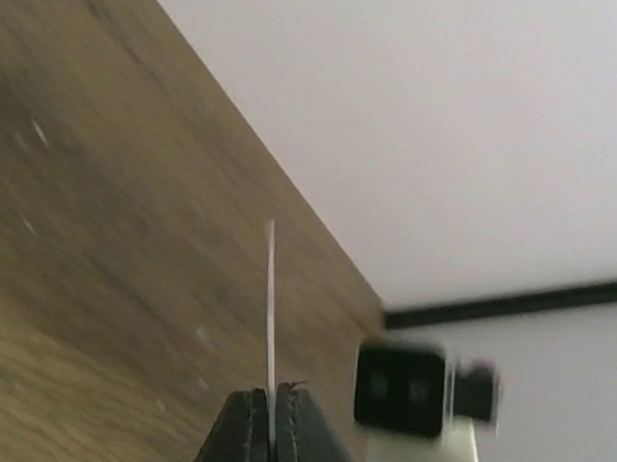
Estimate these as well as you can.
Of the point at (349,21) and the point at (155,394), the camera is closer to the point at (155,394).
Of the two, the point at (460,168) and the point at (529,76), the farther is the point at (460,168).
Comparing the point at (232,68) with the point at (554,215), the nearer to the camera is the point at (232,68).
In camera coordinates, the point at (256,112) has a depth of 712 mm.
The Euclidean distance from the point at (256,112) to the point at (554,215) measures 439 mm.
